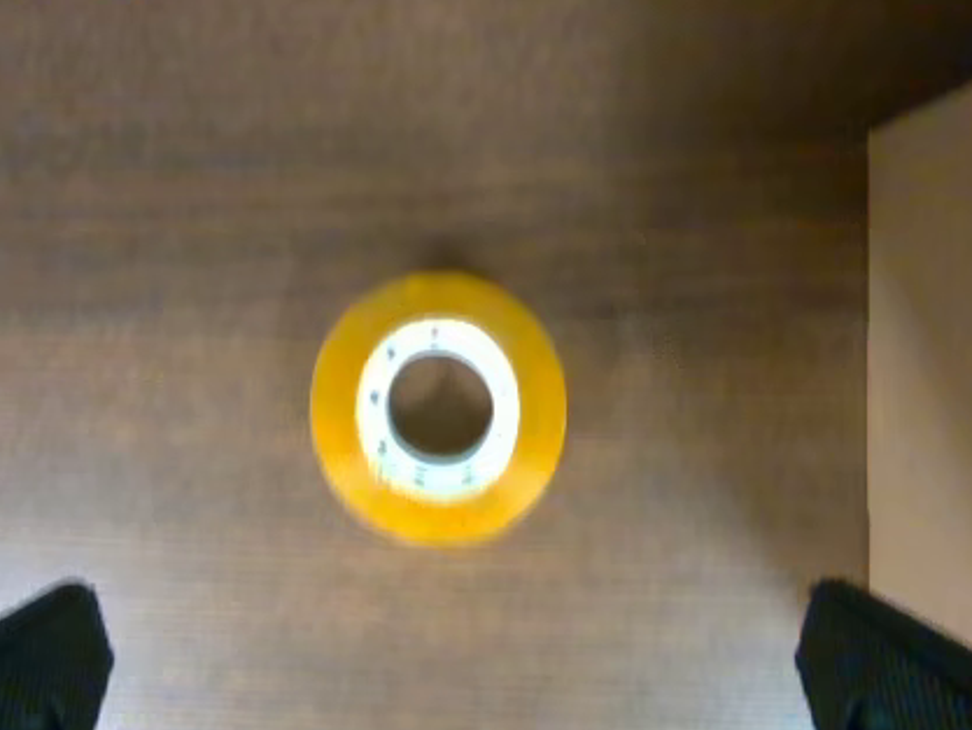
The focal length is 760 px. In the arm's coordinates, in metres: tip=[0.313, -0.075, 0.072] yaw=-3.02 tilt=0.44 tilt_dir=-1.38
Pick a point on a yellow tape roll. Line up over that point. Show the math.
Yellow tape roll: pixel (432, 500)
Where the gripper would land: (468, 507)
Gap right in the image ≈ -0.008 m
Gap up in the image ≈ 0.001 m
Image right, in the arm's axes = (cos(yaw), sin(yaw)) = (cos(-3.02), sin(-3.02)) = (-0.993, -0.121)
Image up, in the arm's axes = (-sin(yaw), cos(yaw)) = (0.121, -0.993)
Move = gap right × image right + gap up × image up = -0.008 × (-0.993, -0.121) + 0.001 × (0.121, -0.993) = (0.008, 0.000) m
Goal = tip + move = (0.313, -0.075) + (0.008, 0.000) = (0.321, -0.075) m
Distance to move = √(0.008² + 0.000²) = 0.008 m
Lined up before moving (within 0.02 m)? 0.008 < 0.02, so yes
